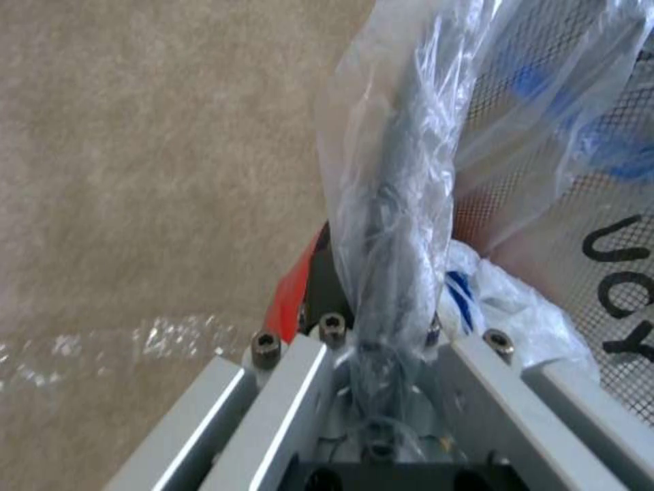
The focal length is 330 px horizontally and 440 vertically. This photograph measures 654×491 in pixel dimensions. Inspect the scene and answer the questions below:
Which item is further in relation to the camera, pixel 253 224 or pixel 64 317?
pixel 253 224

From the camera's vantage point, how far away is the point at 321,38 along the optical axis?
66.0cm

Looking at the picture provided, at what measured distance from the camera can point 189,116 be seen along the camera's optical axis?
0.535 metres

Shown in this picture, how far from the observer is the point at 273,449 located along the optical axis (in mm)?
64

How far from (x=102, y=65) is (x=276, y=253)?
0.343 m

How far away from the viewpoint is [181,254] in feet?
1.578

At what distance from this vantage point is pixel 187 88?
545mm

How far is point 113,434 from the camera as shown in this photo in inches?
16.02

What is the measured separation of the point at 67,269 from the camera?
432 mm

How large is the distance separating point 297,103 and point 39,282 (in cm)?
42.7

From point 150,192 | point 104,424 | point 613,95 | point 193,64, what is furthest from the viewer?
point 193,64

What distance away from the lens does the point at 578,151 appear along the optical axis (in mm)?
176

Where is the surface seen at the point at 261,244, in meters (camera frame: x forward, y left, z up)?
(0.522, 0.097, 0.001)

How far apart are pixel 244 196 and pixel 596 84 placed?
0.457m

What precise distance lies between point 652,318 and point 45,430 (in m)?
0.555

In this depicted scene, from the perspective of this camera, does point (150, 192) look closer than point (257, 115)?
Yes

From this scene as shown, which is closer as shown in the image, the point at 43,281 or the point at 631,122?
the point at 631,122

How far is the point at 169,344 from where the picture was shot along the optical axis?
1.472ft

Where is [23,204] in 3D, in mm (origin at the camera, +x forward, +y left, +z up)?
(434, 392, 40)

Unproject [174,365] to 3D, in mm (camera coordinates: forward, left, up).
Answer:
(445, 200, -120)

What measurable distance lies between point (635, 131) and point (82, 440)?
1.773ft

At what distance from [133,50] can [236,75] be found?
15.9 cm

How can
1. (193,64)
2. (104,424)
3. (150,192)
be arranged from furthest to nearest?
(193,64) → (150,192) → (104,424)
